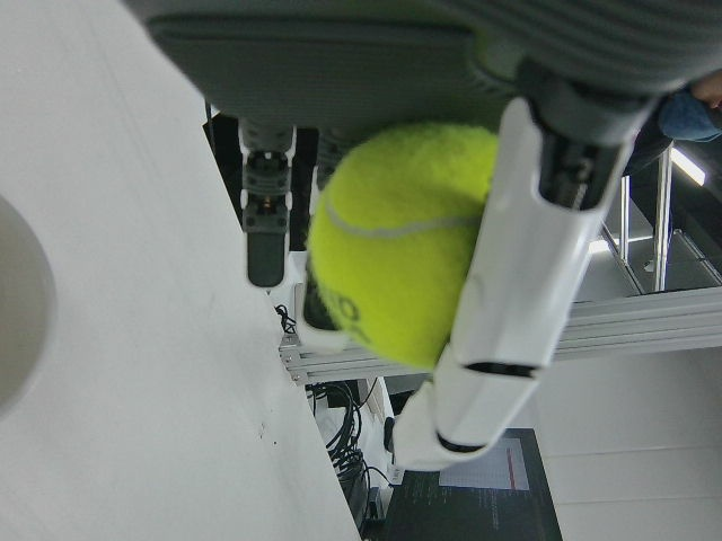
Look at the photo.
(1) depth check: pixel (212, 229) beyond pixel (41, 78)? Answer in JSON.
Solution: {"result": true}
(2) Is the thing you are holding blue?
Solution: No, it's yellow-green.
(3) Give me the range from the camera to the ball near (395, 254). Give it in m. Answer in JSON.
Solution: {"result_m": 0.100}
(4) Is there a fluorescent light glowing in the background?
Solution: Yes, a bright light strip is visible in the background.
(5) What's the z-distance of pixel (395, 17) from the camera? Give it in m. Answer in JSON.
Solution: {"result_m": 0.074}
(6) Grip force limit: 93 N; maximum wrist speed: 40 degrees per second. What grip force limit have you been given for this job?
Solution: 93 N
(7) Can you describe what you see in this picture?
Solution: A robotic hand with white and black fingers holds a yellow-green tennis ball near a white surface, with metal framing, cables and a dark screen in the background.
